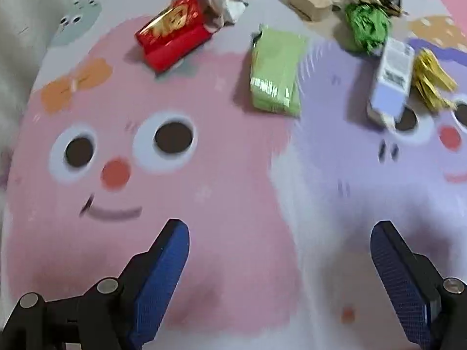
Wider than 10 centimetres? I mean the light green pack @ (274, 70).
Nope.
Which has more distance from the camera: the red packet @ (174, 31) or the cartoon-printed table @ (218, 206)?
My answer is the red packet.
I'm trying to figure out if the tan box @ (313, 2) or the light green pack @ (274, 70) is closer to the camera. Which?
The light green pack is nearer the lens.
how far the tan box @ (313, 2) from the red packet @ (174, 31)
That's roughly 7.9 inches.
